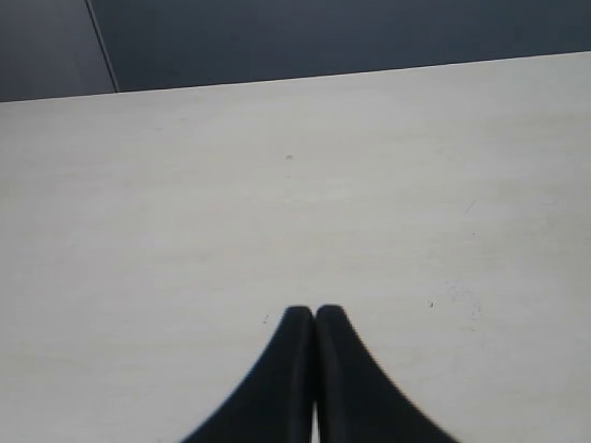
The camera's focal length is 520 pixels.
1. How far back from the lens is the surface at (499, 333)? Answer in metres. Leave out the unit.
0.327
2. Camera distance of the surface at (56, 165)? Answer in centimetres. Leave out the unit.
55.5
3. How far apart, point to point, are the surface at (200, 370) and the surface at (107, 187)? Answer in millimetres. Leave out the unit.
254
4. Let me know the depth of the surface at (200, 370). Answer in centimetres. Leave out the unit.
32.8
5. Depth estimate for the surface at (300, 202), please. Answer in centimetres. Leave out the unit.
46.1
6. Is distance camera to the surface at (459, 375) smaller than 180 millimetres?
no
